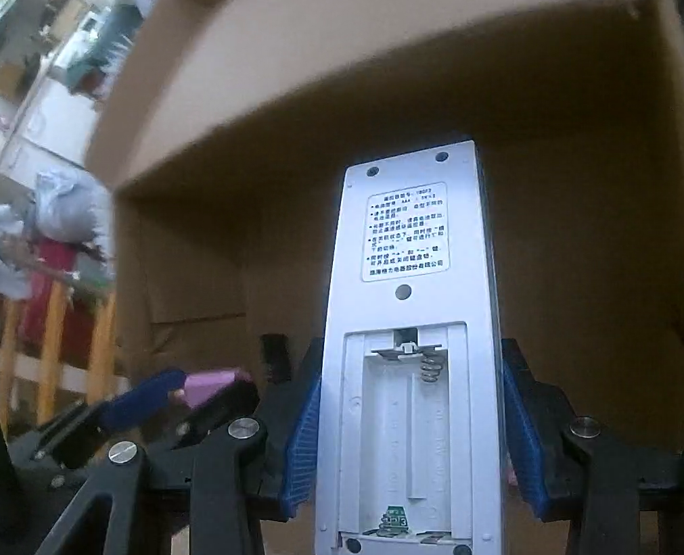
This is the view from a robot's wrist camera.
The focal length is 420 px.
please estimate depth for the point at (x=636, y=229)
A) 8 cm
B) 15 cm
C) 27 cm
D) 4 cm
B

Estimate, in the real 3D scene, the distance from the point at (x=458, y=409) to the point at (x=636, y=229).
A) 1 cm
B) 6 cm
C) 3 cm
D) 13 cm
D

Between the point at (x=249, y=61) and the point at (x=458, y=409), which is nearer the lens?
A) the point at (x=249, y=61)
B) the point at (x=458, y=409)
B

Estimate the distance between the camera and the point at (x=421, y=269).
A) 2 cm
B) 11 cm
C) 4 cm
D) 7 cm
B

